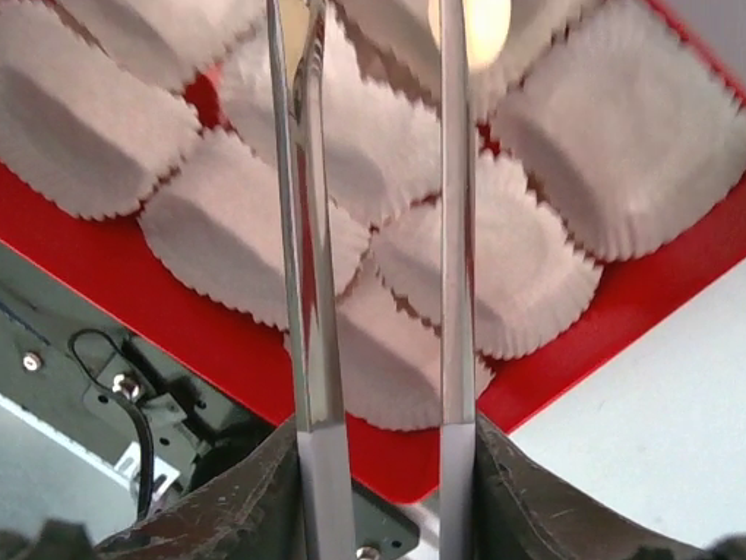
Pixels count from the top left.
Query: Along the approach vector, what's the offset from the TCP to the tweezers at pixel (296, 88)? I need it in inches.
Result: 1.3 in.
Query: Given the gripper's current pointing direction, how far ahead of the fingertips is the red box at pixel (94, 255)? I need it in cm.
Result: 11.2 cm.
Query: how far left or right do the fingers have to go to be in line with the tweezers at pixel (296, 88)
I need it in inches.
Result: Left: 0.7 in.
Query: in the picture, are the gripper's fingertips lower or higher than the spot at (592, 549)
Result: Higher.
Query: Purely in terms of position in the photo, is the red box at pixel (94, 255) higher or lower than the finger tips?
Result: Higher.
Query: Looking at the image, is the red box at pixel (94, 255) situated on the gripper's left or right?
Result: Left.
